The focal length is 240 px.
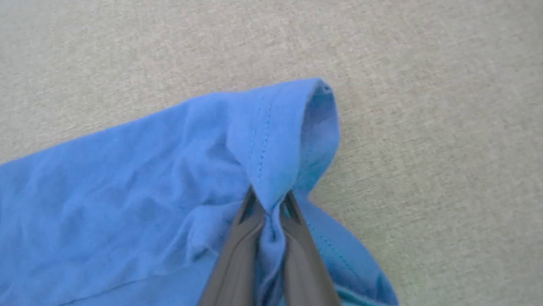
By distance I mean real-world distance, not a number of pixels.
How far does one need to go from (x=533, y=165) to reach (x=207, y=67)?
0.616ft

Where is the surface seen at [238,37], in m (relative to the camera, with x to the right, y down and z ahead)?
(-0.021, -0.073, 0.151)

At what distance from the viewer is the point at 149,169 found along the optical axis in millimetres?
134

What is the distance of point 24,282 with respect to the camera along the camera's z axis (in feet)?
0.424

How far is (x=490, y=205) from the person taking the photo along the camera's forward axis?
0.115 metres

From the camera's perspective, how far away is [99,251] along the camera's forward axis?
130 millimetres

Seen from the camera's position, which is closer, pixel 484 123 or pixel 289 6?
pixel 484 123

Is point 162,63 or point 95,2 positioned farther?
point 95,2

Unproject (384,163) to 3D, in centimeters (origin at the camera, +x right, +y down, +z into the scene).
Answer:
(5.9, 0.6, 12.4)

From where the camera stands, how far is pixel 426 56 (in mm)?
134

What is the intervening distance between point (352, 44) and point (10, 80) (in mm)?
259

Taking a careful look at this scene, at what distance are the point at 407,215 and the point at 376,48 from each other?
95 millimetres

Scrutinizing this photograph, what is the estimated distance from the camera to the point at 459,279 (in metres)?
0.111

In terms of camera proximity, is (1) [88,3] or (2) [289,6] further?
(1) [88,3]

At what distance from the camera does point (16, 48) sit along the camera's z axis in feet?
0.616

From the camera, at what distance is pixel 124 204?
0.131 meters

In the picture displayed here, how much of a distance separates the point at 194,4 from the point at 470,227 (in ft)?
0.700
